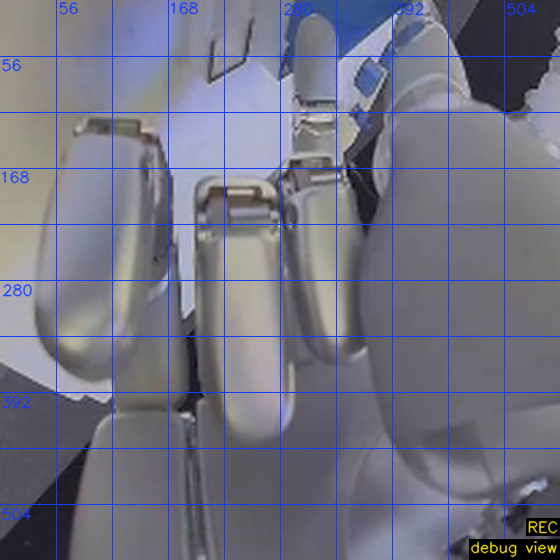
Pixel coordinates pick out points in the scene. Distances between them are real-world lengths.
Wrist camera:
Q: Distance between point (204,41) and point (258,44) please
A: 1.0 inches
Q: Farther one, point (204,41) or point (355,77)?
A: point (355,77)
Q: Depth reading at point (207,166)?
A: 7.6 inches
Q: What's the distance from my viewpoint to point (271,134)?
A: 9.0 inches
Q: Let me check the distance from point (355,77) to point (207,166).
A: 5.7 inches
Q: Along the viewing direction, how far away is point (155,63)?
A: 4.5 inches
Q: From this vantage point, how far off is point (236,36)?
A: 4.6 inches
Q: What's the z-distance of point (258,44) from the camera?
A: 5.0 inches
